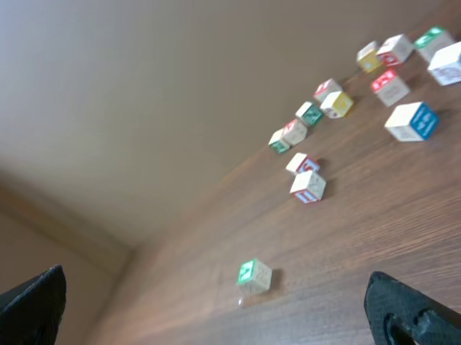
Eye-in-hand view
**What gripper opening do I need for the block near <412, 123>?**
4.2 cm.

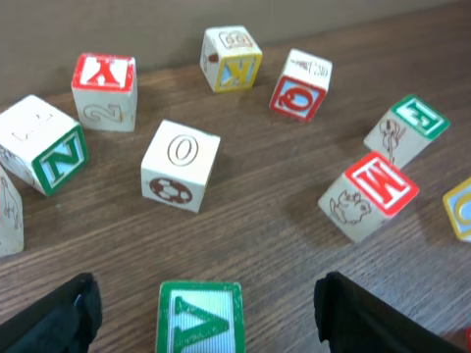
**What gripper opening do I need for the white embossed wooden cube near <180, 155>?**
3.1 cm.

